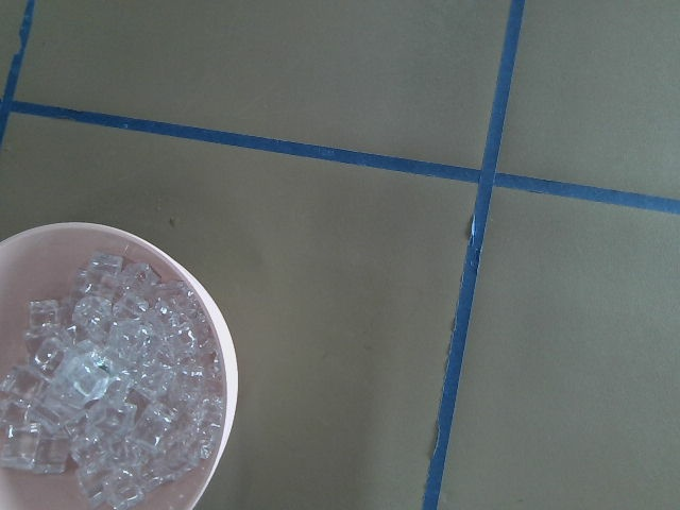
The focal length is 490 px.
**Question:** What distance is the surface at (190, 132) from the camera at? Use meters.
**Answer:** 0.396

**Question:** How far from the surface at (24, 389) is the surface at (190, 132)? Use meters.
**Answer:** 0.224

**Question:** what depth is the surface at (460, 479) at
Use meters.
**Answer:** 0.349

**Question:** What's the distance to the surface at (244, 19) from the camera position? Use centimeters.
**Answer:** 40.0

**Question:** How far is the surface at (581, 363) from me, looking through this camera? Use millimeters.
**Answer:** 347

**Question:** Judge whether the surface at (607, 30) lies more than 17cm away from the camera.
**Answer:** Yes.

